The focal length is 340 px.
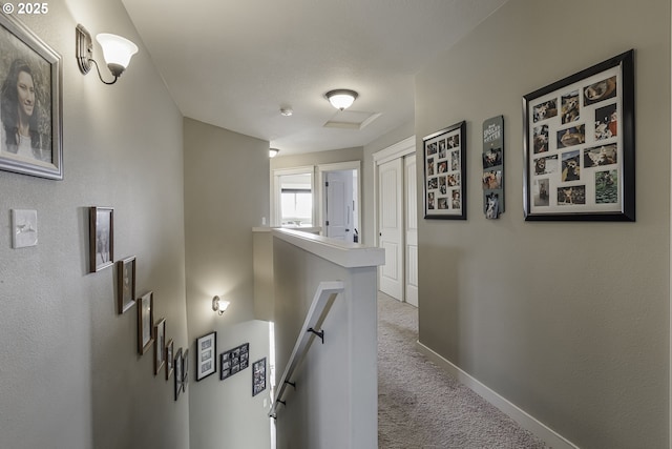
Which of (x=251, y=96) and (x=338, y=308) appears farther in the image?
(x=251, y=96)

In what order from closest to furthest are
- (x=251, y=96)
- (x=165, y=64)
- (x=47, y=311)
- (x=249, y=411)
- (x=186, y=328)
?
(x=47, y=311)
(x=165, y=64)
(x=251, y=96)
(x=186, y=328)
(x=249, y=411)

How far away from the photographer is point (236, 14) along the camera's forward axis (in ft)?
6.87

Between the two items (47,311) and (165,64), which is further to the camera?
(165,64)

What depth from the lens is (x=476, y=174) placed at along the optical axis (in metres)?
2.17

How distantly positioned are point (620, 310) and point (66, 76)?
2.42 metres

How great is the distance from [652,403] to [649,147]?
96cm

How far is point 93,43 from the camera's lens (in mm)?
1582

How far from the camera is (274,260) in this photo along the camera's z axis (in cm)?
388

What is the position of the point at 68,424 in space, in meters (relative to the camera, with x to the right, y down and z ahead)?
(-1.06, 0.79, 1.33)

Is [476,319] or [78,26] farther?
[476,319]

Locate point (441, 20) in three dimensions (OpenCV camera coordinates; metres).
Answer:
(0.67, -1.28, 2.11)

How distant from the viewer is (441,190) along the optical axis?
8.14ft

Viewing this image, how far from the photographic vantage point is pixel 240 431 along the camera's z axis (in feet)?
17.8

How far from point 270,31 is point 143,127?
1.16 m

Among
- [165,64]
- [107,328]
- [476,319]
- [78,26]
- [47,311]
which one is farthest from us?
[165,64]

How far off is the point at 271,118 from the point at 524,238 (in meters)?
3.50

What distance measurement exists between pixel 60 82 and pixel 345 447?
1.90m

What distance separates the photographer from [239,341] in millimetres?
5238

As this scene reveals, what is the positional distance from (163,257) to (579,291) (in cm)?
316

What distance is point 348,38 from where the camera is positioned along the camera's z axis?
238 centimetres

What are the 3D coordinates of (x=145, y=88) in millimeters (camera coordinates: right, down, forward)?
(-1425, -1013, 2506)

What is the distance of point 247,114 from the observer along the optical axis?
419 cm
